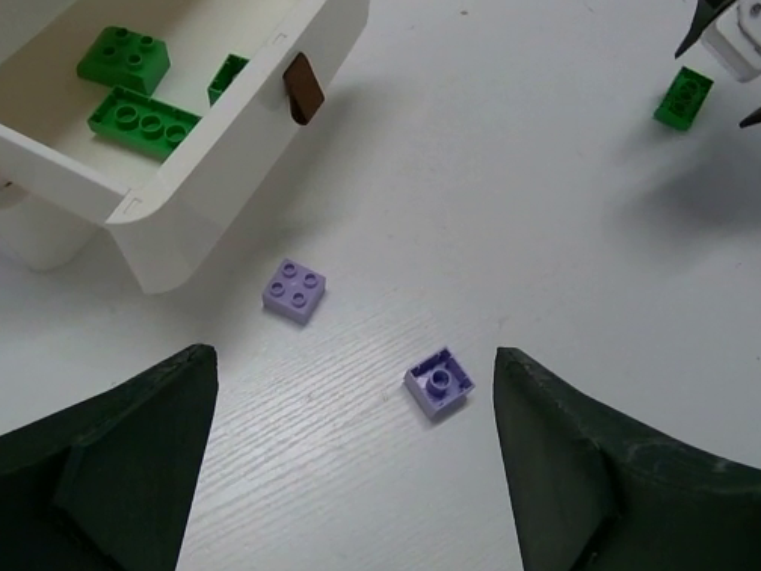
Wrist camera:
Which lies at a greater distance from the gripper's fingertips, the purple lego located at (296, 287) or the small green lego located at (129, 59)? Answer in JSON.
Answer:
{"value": "small green lego"}
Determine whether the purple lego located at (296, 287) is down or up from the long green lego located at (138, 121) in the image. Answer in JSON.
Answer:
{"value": "down"}
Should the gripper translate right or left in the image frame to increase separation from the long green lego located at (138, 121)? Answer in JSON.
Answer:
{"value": "right"}
